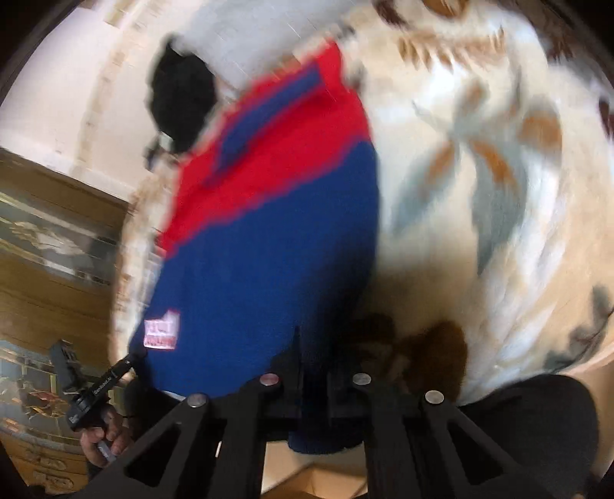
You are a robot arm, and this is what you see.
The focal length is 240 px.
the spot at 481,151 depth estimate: 104 mm.
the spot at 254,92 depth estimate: 320 mm.
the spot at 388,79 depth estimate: 176 mm.
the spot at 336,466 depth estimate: 447 mm.
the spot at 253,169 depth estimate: 248 mm.
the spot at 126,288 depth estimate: 547 mm.
